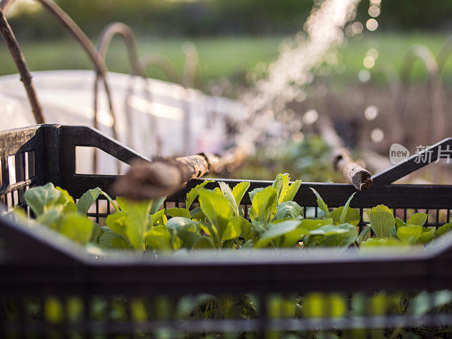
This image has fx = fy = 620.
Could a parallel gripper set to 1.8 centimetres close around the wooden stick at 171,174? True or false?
False
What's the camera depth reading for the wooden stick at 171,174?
63.0 centimetres
